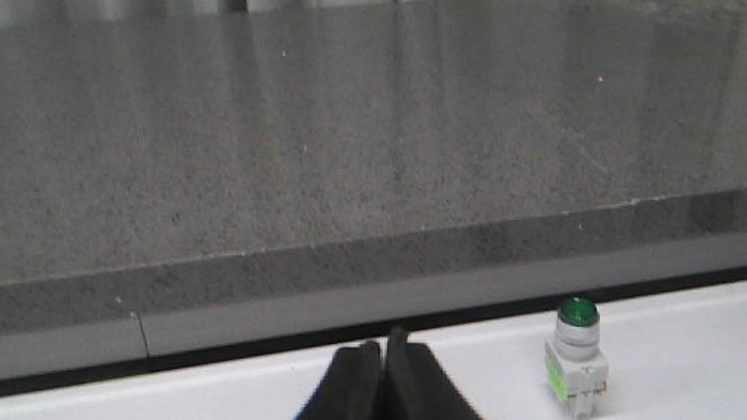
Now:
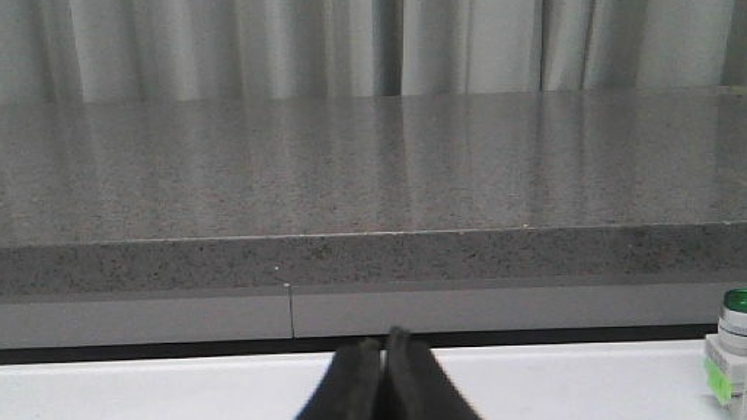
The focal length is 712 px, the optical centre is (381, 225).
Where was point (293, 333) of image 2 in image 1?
[147, 353]
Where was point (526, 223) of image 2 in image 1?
[376, 228]
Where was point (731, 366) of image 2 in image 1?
[567, 373]
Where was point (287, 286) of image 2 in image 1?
[133, 315]
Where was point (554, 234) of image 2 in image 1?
[404, 238]
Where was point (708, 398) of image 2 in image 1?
[547, 389]
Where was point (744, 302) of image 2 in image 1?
[578, 316]
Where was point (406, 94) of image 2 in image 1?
[254, 9]
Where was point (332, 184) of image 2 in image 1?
[174, 175]
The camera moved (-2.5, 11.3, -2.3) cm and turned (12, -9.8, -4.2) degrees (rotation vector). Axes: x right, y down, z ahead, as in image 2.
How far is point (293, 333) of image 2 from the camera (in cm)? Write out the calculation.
Same point in image 1: (147, 353)
Lens distortion: small
With the camera's turn undone = (147, 353) rotated by (-12, 9.8, 4.2) degrees = (252, 493)
Parallax in y = 493 - 333 = 160 px
Pixels from centre = 493 - 225 = 268 px
Depth = (focal length × move down - pixels from centre × move ahead) / parallax = (712 × 11.3 - 268 × (-2.3)) / 160 = (8045.6 - (-616.4)) / 160 = 8662 / 160 = 54.1 cm
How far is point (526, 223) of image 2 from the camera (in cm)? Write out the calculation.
Same point in image 1: (376, 228)
Lens distortion: small
With the camera's turn undone = (376, 228) rotated by (-12, 9.8, 4.2) degrees = (495, 385)
Parallax in y = 385 - 223 = 162 px
Pixels from centre = 385 - 225 = 160 px
Depth = (focal length × move down - pixels from centre × move ahead) / parallax = (712 × 11.3 - 160 × (-2.3)) / 162 = (8045.6 - (-368)) / 162 = 8413.6 / 162 = 51.9 cm
